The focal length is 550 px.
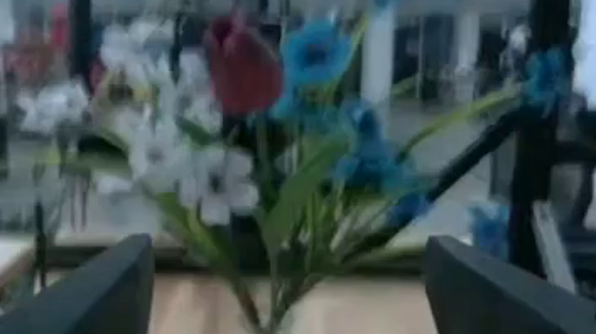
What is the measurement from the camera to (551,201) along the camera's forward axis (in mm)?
747

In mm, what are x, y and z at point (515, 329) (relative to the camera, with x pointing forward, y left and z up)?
(80, -30, -23)

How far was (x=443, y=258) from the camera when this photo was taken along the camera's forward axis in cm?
10.1

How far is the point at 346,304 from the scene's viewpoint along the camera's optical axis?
0.68 m

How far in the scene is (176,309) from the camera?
634mm

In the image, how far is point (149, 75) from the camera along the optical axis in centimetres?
31.5

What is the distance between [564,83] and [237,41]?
23.37 inches

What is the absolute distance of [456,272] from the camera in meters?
0.10

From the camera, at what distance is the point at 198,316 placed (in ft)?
2.04

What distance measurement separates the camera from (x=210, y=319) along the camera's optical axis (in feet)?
2.02

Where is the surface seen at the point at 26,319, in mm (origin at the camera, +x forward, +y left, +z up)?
(67, 35, -20)

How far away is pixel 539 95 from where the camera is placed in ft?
2.39

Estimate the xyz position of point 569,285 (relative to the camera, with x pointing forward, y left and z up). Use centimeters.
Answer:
(68.8, -32.2, -14.2)
